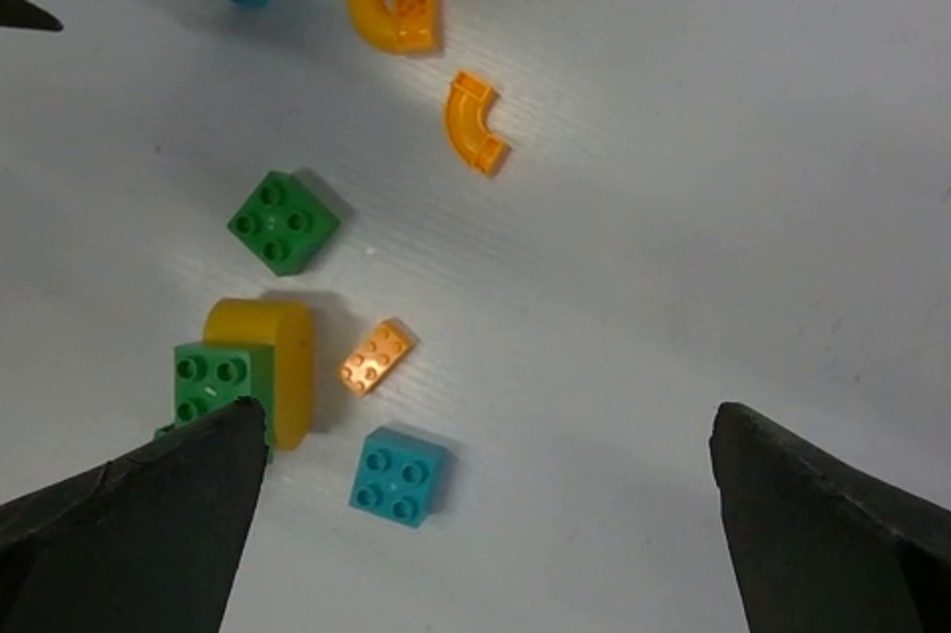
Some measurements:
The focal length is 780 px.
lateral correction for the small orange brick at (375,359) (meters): left 0.054
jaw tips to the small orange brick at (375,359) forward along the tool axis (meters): 0.118
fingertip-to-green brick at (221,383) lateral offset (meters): left 0.103
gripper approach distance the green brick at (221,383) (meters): 0.085
